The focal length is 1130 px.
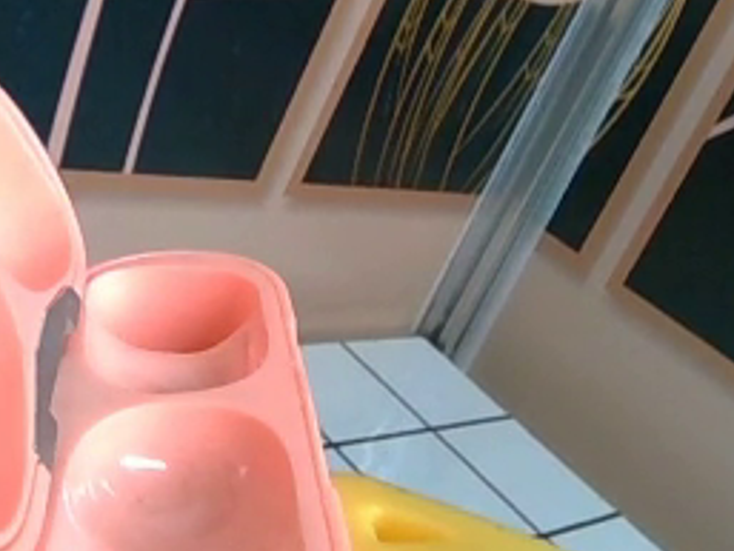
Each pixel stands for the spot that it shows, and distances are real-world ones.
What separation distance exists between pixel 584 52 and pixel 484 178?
12.4 cm

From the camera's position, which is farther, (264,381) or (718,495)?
(718,495)

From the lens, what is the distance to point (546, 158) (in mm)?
922

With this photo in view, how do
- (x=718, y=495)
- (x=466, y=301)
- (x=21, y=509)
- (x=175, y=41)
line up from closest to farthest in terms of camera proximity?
(x=21, y=509), (x=175, y=41), (x=718, y=495), (x=466, y=301)

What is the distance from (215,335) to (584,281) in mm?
844

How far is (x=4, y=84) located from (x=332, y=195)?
0.973 feet

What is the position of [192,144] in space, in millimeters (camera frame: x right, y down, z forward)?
(-107, -81, 689)

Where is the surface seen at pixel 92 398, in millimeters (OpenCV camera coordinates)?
(-20, 9, 84)

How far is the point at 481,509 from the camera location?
0.751m

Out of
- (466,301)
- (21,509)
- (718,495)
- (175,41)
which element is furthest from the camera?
(466,301)

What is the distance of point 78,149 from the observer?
629mm

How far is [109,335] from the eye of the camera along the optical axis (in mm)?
102

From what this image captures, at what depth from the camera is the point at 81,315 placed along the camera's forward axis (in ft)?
0.322

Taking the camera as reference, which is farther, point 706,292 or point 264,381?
point 706,292

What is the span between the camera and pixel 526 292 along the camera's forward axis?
96.2cm

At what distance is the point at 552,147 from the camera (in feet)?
3.015

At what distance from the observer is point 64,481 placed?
0.248ft

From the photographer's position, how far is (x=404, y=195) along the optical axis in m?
0.869

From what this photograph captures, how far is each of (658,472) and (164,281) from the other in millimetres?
831

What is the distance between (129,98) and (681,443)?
48.5 centimetres

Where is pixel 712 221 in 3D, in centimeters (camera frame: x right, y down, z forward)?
(24.3, -4.2, 86.5)

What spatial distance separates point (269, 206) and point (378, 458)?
0.177 m
